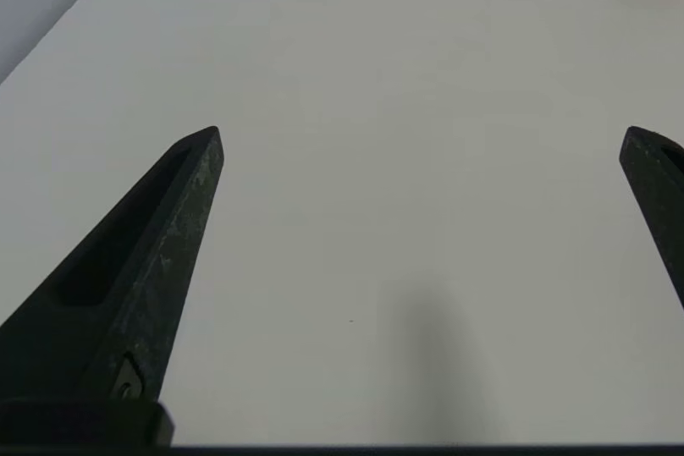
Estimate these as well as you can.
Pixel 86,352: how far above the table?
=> 0.120 meters
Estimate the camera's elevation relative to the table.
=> 0.180 meters
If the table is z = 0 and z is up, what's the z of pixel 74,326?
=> 0.119 meters
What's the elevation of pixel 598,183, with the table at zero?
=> 0.000 meters
